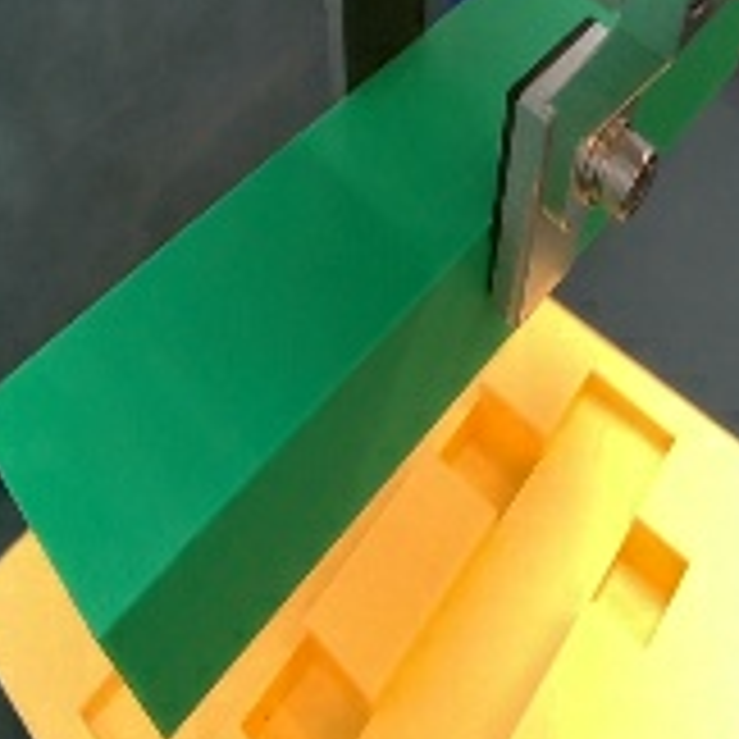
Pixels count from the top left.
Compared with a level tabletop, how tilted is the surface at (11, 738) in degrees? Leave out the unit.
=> 0
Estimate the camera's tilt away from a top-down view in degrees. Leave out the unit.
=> 37
